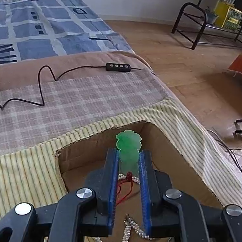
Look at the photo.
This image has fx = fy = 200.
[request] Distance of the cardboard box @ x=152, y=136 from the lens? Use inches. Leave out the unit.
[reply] 12.9
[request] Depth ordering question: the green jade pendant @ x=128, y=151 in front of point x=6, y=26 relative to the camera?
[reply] yes
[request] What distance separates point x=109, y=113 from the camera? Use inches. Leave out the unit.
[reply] 16.1
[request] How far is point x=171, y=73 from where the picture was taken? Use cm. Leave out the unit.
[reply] 123.5
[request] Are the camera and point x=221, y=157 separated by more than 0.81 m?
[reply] no
